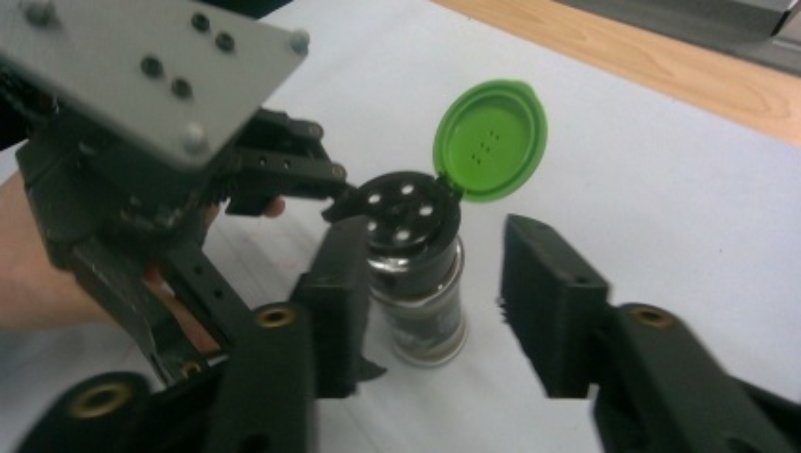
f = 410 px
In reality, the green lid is 37 mm wide.
